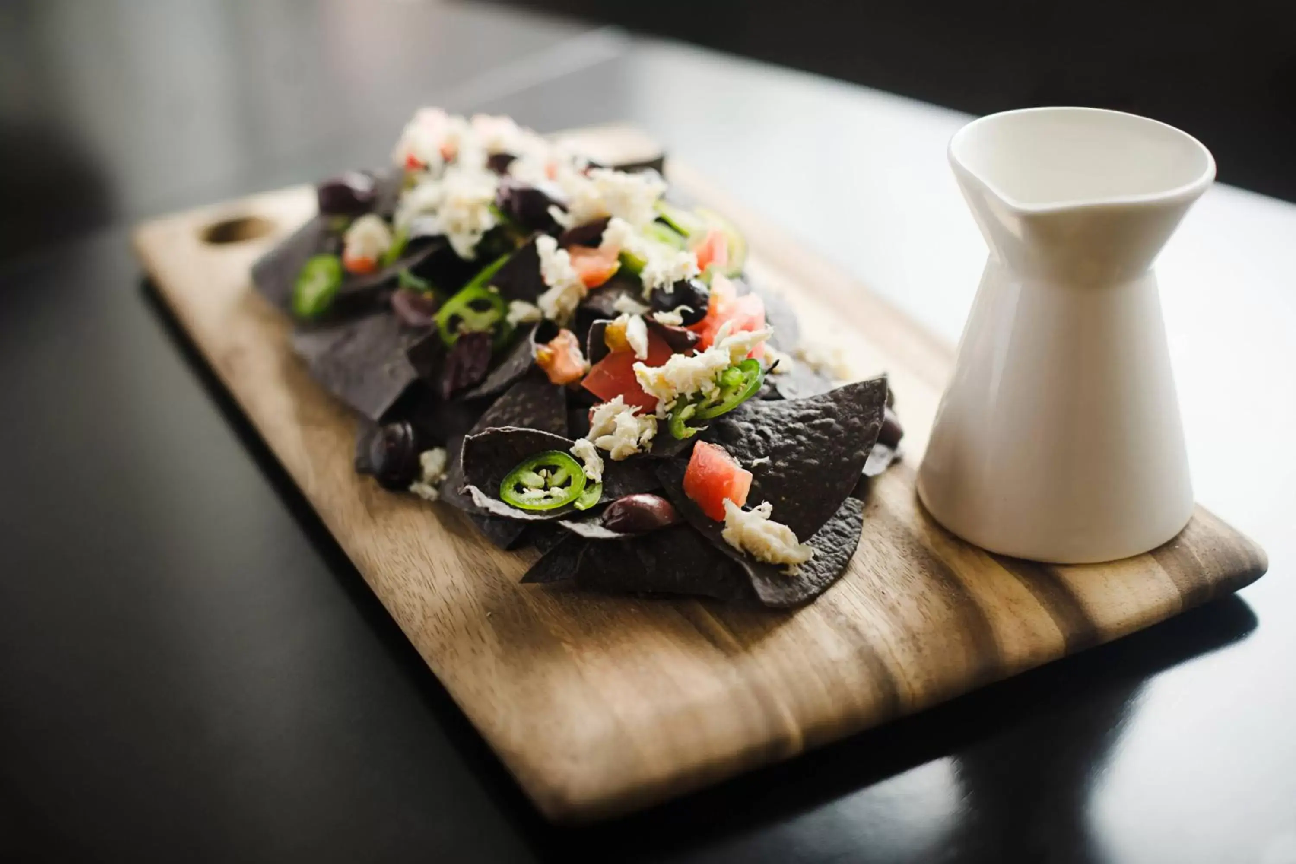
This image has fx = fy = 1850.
gripper aperture needed for the blue corn tortilla chip @ [769, 574]?
5.0 centimetres or so.
Find the distance between the blue corn tortilla chip @ [769, 574] and the camera.
About 47.9 centimetres.
If you measured the white ceramic pitcher @ [1065, 341] with a tape, what would you get along its longest side?
Probably 11.7 centimetres.
Now find how far the white ceramic pitcher @ [1065, 341] is from the blue corn tortilla chip @ [769, 574].
Close to 9.6 centimetres.
